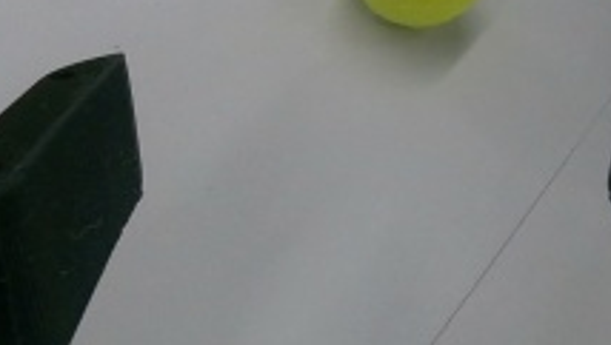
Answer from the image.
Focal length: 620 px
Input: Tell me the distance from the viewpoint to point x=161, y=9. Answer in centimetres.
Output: 29.0
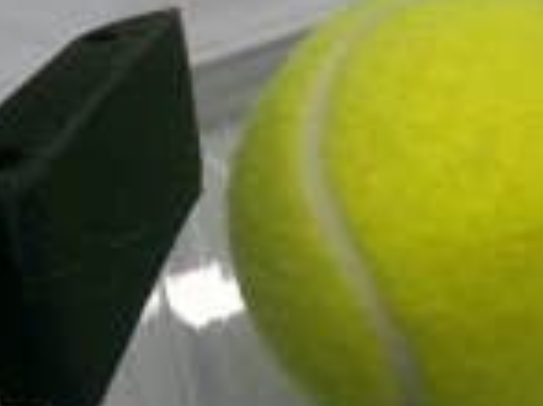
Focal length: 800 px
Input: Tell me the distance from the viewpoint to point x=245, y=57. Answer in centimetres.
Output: 16.9
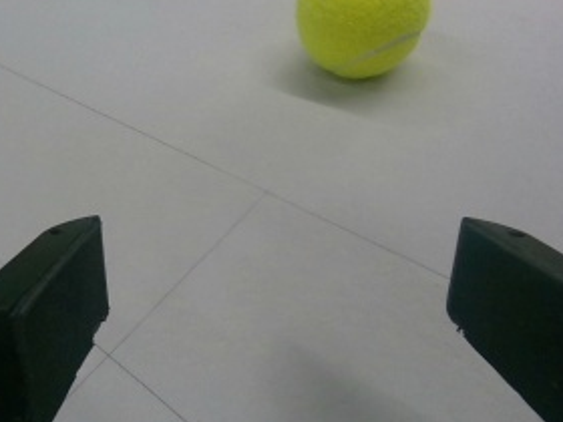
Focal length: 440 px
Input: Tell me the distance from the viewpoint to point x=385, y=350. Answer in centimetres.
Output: 14.5
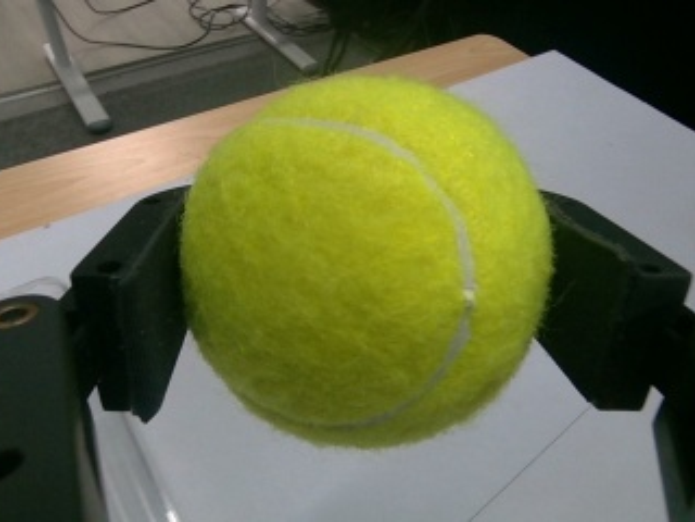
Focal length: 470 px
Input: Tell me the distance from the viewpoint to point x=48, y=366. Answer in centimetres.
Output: 6.1
